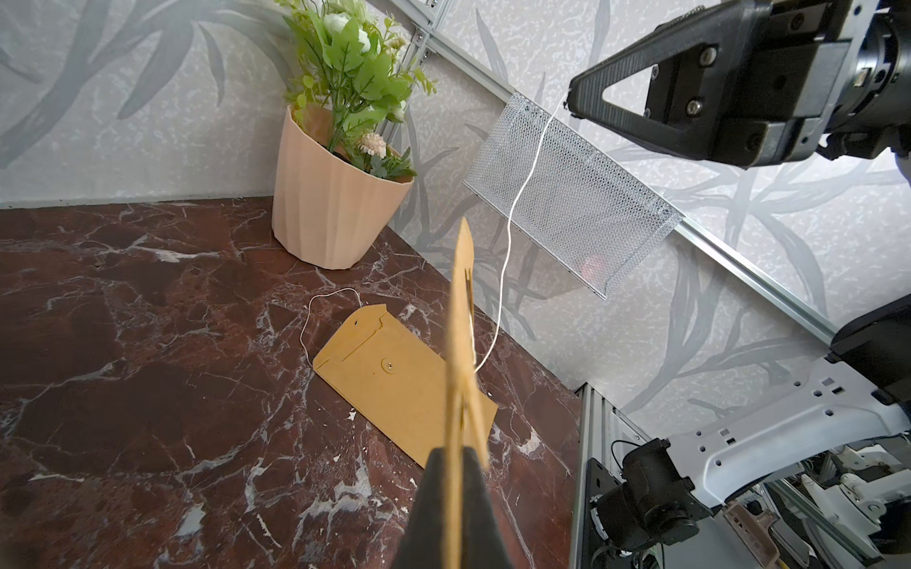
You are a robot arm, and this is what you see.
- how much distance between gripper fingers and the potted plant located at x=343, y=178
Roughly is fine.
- 16 inches
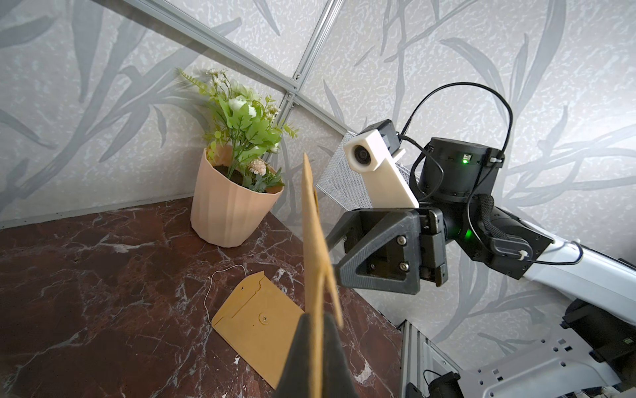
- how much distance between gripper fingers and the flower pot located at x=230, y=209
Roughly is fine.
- 17 inches
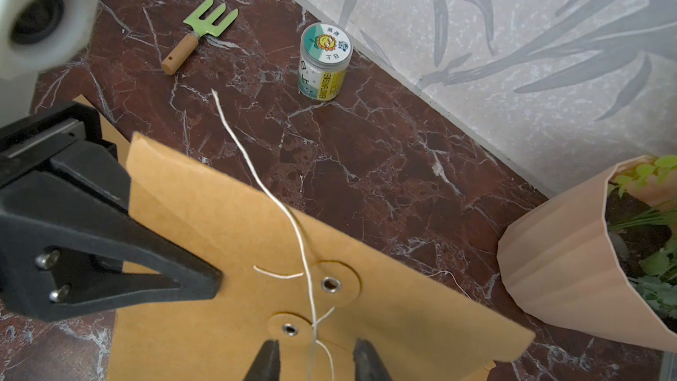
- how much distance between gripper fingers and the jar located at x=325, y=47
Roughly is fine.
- 17 inches
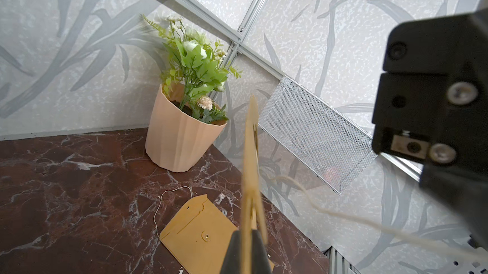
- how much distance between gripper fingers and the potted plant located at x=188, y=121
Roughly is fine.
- 15 inches
